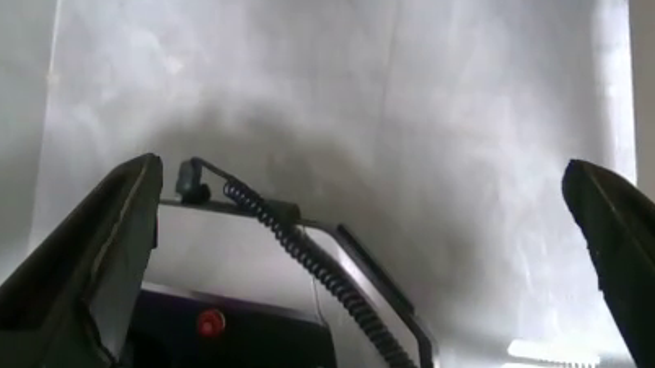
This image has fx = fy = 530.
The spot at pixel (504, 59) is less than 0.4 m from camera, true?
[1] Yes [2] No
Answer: 2
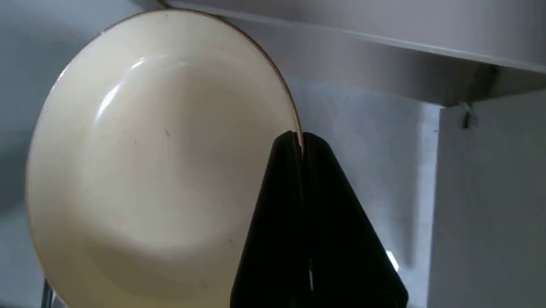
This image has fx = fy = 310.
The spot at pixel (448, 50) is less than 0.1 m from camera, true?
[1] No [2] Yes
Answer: 1
